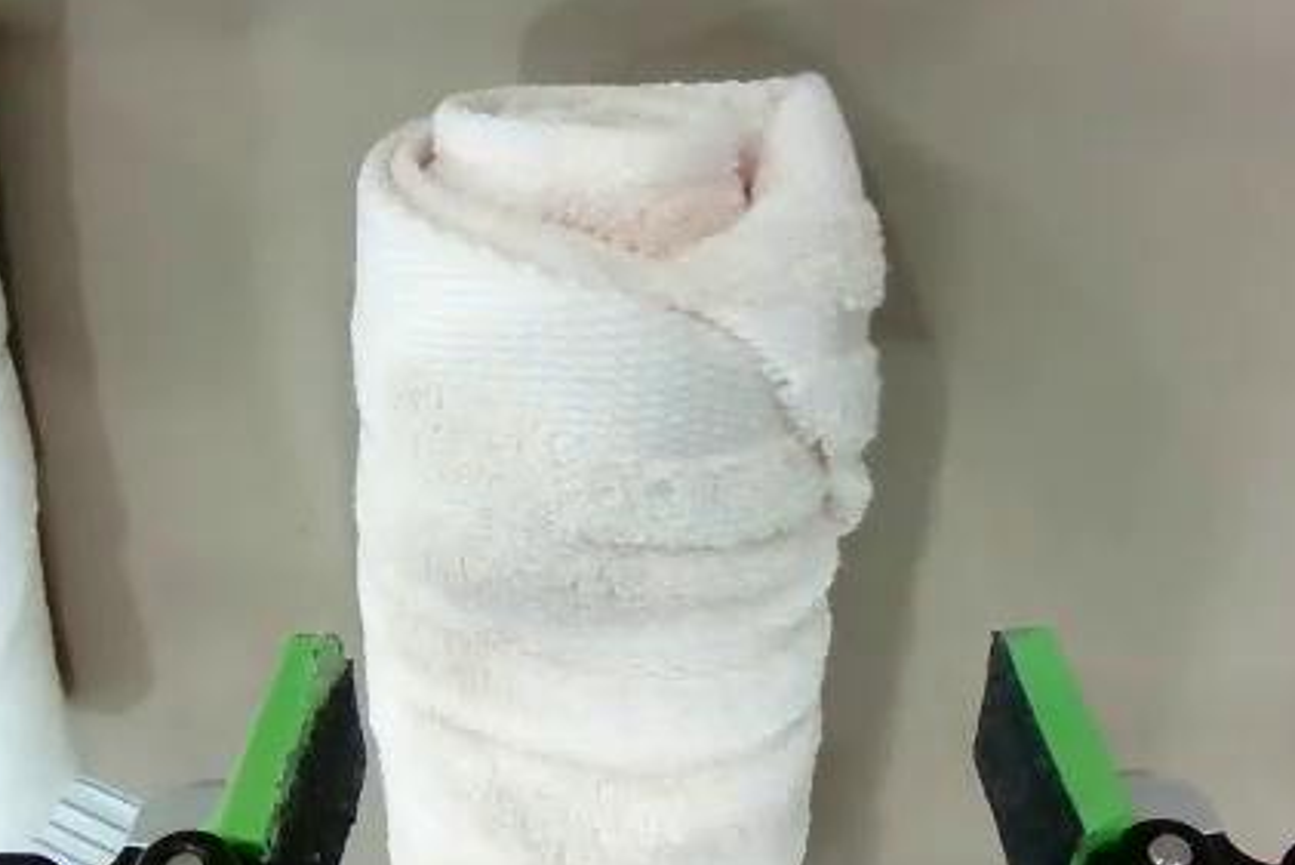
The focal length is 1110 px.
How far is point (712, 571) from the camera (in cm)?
14.3
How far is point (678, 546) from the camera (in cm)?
14.1
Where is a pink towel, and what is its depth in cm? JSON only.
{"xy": [613, 607], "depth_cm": 14.4}
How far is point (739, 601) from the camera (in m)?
0.146
